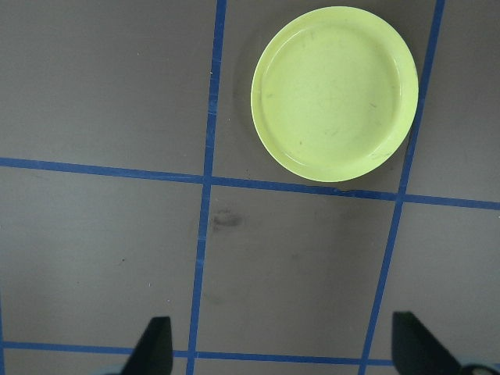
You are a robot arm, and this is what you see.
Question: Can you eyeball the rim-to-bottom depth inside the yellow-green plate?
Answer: 12 millimetres

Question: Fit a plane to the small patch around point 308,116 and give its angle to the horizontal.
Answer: 1 deg

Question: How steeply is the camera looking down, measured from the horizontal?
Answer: 75 deg

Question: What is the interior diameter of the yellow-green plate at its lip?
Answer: 173 millimetres

